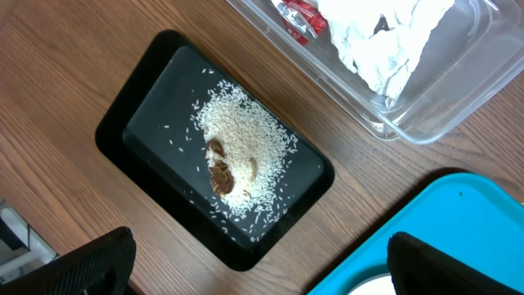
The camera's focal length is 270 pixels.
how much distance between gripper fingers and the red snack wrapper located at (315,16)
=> roughly 24.4 centimeters
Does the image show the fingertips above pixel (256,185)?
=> No.
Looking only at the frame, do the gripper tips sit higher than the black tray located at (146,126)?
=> No.
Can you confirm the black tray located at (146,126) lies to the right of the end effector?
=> No.
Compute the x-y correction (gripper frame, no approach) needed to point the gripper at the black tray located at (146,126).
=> Shift 16.4 centimeters to the left and 6.3 centimeters down.
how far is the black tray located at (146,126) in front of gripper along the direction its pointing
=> 27.5 centimeters or so.
